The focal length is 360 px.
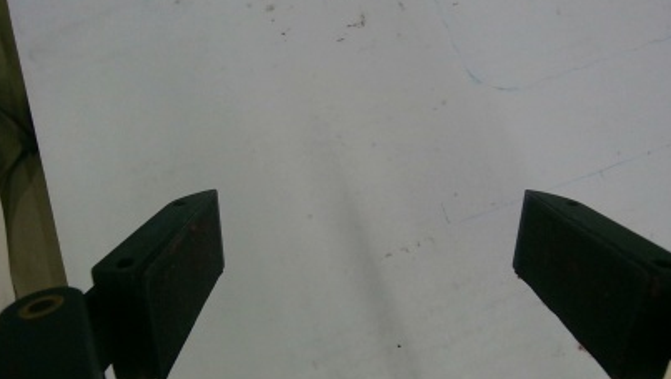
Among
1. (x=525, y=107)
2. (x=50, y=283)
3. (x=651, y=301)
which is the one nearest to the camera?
(x=651, y=301)

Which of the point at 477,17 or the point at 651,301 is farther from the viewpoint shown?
the point at 477,17

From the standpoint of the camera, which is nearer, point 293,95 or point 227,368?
point 227,368

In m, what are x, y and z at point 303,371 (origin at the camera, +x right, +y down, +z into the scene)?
(-0.020, 0.113, 0.224)

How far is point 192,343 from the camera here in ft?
0.75

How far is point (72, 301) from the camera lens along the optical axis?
0.06 metres

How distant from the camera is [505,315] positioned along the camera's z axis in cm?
22.8

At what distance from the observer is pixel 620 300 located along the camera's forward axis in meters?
0.07

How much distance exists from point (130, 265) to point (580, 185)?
26.7cm

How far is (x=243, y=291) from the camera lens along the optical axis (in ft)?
0.76

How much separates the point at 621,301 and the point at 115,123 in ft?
0.93

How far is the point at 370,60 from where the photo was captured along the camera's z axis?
0.835 ft

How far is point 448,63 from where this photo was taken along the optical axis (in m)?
0.25

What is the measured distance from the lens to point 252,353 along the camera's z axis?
0.23 meters

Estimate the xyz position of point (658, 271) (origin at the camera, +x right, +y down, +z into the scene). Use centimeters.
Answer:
(5.4, 1.4, 6.0)

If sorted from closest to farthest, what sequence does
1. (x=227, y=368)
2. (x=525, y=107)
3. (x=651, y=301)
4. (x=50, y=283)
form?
(x=651, y=301) → (x=227, y=368) → (x=525, y=107) → (x=50, y=283)

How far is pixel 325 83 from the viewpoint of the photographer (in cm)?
25.2

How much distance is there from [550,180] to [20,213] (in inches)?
17.13

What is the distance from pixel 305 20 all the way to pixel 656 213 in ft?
0.89

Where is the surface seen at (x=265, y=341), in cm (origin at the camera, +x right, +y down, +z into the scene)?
(-4.4, 9.6, 22.7)

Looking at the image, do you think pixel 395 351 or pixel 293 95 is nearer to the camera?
pixel 395 351

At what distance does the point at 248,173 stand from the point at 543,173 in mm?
198

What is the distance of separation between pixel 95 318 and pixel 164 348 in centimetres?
1.3
